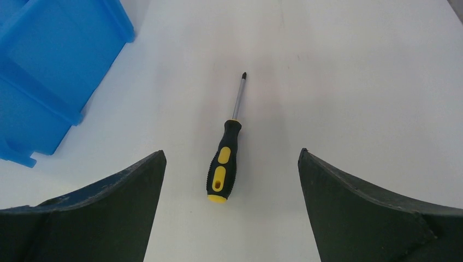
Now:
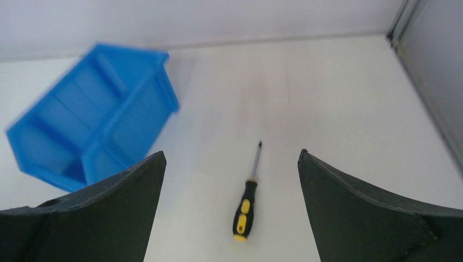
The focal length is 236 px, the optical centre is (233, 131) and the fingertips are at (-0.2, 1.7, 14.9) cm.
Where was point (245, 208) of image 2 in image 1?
[224, 158]
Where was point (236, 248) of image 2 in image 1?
[211, 211]
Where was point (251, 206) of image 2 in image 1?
[232, 155]
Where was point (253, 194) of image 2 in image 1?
[236, 138]
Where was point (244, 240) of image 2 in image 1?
[222, 201]
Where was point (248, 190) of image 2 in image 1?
[228, 135]
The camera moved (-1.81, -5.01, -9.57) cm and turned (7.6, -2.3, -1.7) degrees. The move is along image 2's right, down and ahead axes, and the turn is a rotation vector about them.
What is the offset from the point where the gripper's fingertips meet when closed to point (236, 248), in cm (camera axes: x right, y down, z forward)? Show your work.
Match in image 1: (211, 211)
Lens distortion: small
Corrected for the turn = (211, 211) rotated by (-7.6, 2.3, 1.7) degrees = (217, 247)
Shift in x = 217 - 236 = -19 px
Pixels from centre = 217 - 233 = -16 px
Depth = (focal length · move right - pixels from centre · move ahead) / shift = (236 · (-1.81) - (-16) · (-9.57)) / (-19) = (-427.16 - 153.12) / (-19) = -580.28 / (-19) = 30.5 cm
Right of the camera ≈ 0.3 cm
Down from the camera ≈ 15.3 cm
Offset = (right, down, depth) - fingertips = (0.3, 15.3, 30.5) - (-0.2, 1.7, 14.9) = (0.5, 13.6, 15.6) cm
Would closing now pinch that exact spot? no
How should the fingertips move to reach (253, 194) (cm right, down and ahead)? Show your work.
Match in image 1: (236, 138)
Lens distortion: small
Corrected for the turn = (236, 138) rotated by (-7.6, 2.3, 1.7) degrees = (245, 170)
Shift in y = 170 - 194 = -24 px
Pixels from centre = 170 - 131 = 39 px
Depth = (focal length · move down - pixels from centre · move ahead) / shift = (236 · (-5.01) - 39 · (-9.57)) / (-24) = (-1182.36 - (-373.23)) / (-24) = -809.13 / (-24) = 33.7 cm
Right of the camera = (x - centre x) · depth / focal length = (253 - 233) · 33.7 / 236 = 2.9 cm
Down from the camera = (y - centre y) · depth / focal length = (194 - 131) · 33.7 / 236 = 9.0 cm
Offset = (right, down, depth) - fingertips = (2.9, 9.0, 33.7) - (-0.2, 1.7, 14.9) = (3.1, 7.3, 18.8) cm
Would closing now pinch that exact spot? no
